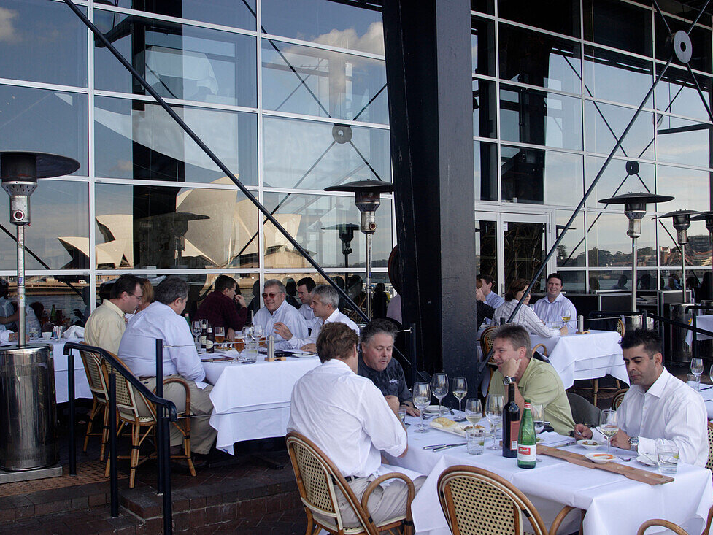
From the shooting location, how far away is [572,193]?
45.0 feet

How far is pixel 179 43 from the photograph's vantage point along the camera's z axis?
9428 mm

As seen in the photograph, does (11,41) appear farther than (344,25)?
No

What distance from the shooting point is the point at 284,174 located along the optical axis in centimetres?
1007

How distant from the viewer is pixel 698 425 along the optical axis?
3.21 metres

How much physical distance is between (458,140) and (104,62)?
223 inches

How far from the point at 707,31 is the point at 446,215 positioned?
14716mm

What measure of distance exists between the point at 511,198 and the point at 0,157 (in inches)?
380

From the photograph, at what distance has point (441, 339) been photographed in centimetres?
533

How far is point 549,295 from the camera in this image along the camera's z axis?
928 centimetres

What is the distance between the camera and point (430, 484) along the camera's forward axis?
10.6 feet

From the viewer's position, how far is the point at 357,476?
3344 millimetres

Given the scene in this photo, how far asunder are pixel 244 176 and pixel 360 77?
2.78 m

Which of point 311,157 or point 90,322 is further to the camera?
point 311,157

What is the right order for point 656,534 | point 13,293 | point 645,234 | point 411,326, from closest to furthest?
point 656,534
point 411,326
point 13,293
point 645,234

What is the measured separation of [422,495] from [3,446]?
3.55 metres

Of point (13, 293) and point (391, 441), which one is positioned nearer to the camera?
point (391, 441)

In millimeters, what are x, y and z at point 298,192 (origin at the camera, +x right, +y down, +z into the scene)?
(-886, -1140, 10153)

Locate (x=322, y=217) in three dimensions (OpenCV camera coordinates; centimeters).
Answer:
(-52, -78, 1033)

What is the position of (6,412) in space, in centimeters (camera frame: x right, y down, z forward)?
(-262, 109, 501)

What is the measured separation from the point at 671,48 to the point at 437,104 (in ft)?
17.5

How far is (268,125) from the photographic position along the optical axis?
10.0 m

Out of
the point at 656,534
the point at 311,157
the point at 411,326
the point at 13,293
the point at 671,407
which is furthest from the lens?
the point at 311,157
